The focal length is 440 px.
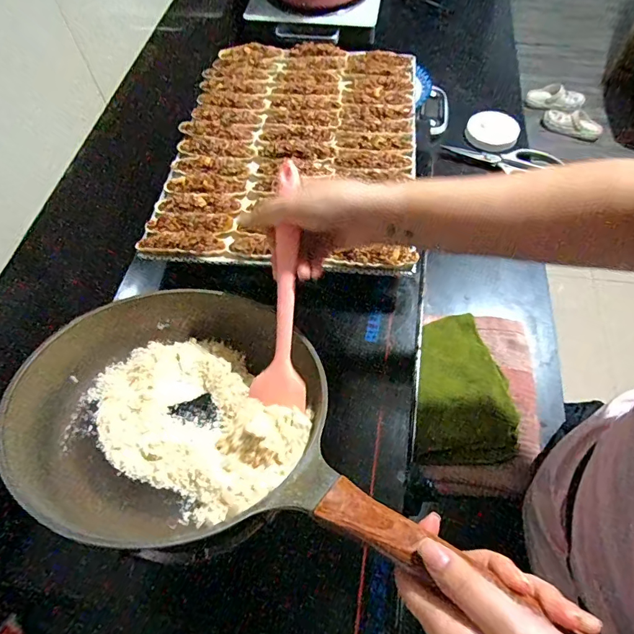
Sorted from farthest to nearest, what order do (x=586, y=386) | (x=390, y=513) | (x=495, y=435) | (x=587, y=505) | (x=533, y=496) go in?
(x=586, y=386) > (x=495, y=435) > (x=533, y=496) > (x=587, y=505) > (x=390, y=513)

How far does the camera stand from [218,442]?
372 mm

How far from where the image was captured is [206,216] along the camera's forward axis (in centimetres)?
52.2

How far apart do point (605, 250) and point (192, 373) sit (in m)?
0.371

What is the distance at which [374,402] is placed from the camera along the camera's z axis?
0.521 m

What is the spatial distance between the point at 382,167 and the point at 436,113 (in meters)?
0.337

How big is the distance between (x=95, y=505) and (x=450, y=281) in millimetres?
495

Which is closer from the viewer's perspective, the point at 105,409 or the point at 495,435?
the point at 105,409

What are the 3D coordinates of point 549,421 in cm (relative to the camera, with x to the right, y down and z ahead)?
(27.8, 12.5, 52.0)

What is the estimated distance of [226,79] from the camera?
0.672 meters

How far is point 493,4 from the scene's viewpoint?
3.594ft

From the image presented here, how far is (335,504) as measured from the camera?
0.923ft

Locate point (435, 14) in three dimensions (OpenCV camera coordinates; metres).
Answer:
(0.300, -0.765, 1.103)

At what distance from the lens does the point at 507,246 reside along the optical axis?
36.6cm

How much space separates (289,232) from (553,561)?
1.146 feet

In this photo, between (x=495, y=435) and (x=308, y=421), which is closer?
(x=308, y=421)

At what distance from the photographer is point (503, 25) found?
44.73 inches

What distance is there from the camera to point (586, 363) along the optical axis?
0.587m

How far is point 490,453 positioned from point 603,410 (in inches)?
4.98

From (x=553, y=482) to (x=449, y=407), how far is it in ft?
0.465

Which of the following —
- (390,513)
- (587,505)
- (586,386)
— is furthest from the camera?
(586,386)

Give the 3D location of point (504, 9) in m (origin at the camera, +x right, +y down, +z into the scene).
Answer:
(0.484, -0.793, 1.125)

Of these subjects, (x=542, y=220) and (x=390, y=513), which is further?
(x=542, y=220)
